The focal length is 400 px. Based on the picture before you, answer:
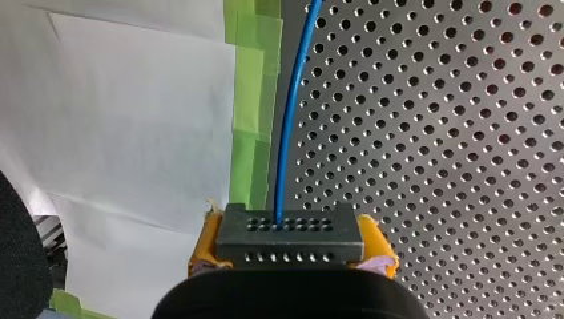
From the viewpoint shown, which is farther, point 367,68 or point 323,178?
point 323,178

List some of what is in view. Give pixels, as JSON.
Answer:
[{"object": "blue cable", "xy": [289, 120]}, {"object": "dark grey connector", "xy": [289, 233]}]

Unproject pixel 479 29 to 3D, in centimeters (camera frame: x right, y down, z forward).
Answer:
(14.7, -10.6, 30.2)

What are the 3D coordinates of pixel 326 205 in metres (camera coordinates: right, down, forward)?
(0.044, 0.036, 0.412)

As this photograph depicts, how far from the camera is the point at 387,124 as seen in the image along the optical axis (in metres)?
0.35

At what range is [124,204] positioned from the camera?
508 mm

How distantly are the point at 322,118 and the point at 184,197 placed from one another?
19.6 centimetres

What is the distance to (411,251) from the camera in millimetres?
412

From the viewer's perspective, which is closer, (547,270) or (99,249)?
(547,270)

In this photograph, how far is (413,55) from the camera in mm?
322

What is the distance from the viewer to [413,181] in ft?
1.22

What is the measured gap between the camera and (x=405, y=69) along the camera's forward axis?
1.086 ft

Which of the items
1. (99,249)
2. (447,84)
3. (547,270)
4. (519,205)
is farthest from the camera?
(99,249)

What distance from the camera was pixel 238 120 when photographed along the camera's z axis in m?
0.39

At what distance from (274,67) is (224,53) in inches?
1.90

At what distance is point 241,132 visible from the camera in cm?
39.6

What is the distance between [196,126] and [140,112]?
6.6 centimetres

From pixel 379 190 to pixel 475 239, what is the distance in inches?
4.01
